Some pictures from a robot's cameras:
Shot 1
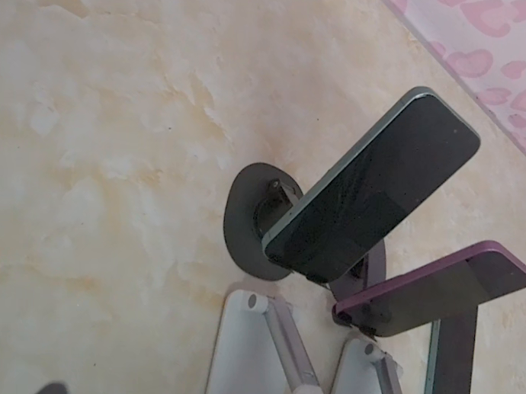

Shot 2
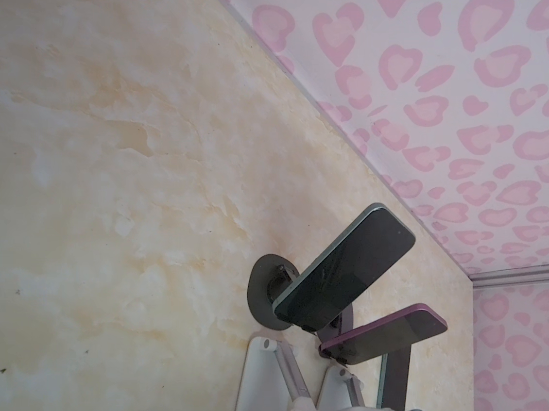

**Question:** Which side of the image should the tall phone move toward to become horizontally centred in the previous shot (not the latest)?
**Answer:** left

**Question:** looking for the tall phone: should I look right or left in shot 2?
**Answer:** right

